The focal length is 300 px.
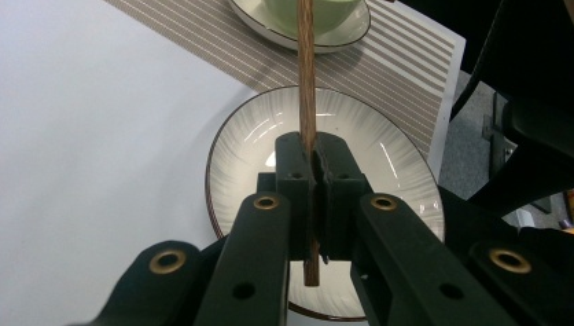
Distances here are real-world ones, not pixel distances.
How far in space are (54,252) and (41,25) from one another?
0.21 m

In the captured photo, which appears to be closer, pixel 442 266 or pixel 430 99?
pixel 442 266

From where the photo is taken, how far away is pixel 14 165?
0.20 metres

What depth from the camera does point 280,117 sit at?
256 mm

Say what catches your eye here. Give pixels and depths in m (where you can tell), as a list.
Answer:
- white ribbed plate [245,142]: 0.232 m
- chopstick [306,65]

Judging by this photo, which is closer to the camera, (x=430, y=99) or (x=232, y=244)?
(x=232, y=244)

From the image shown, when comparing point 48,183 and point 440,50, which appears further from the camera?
point 440,50

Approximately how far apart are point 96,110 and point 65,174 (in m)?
0.06

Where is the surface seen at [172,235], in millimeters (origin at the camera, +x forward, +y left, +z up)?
(205, 79, -50)

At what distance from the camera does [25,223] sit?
185 mm

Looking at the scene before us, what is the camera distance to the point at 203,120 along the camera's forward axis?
0.26 metres

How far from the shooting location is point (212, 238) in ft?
0.69

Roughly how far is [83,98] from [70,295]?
14.9 centimetres

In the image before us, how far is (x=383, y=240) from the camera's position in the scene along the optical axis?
0.204 feet

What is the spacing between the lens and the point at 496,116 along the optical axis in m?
1.66

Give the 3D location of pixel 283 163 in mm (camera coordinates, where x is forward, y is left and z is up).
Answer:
(94, 1, 0)

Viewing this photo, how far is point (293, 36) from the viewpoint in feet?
1.04

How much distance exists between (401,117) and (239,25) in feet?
0.69
